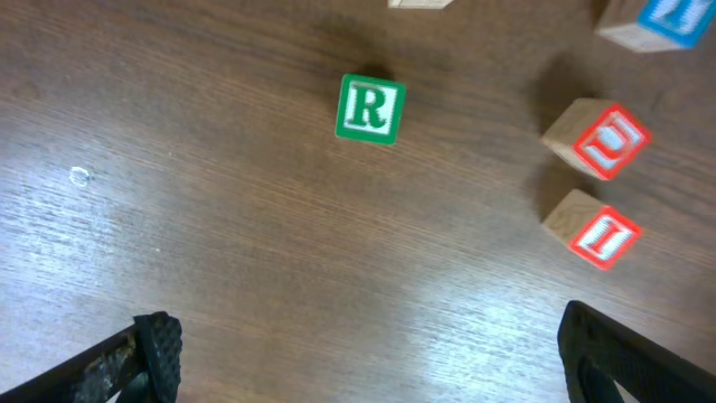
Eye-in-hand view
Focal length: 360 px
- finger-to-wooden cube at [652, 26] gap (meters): 0.187
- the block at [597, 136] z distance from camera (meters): 0.180
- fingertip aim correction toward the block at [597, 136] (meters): right 0.120, then up 0.023
